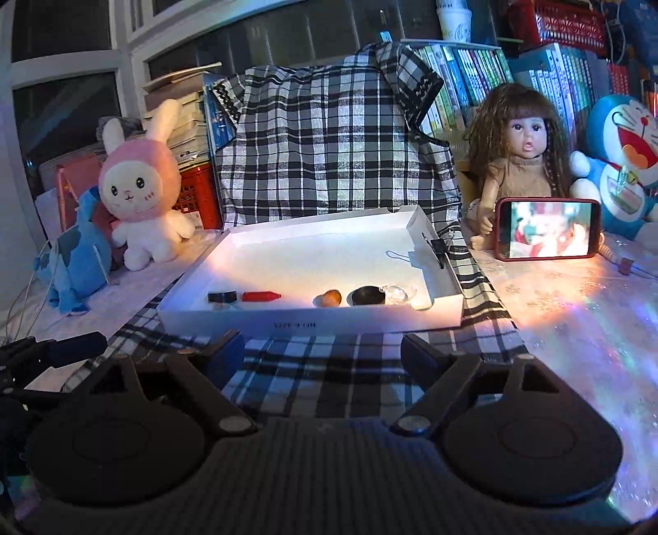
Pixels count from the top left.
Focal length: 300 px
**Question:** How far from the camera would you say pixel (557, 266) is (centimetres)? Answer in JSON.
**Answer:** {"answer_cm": 30.3}

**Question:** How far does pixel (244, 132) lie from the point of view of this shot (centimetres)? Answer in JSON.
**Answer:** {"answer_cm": 49.1}

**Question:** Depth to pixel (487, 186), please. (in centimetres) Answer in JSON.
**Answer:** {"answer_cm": 39.1}

